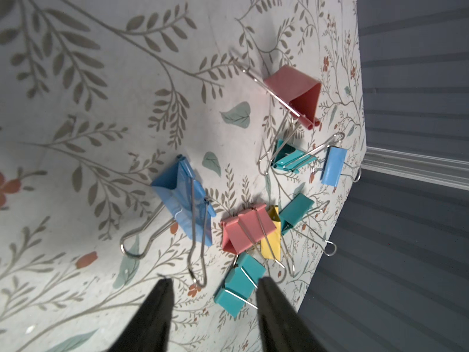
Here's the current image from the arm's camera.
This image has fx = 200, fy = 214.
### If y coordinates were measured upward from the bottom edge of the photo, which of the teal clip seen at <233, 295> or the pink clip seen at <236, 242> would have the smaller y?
the teal clip

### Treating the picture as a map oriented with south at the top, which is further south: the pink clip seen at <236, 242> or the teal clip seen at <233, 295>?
the pink clip

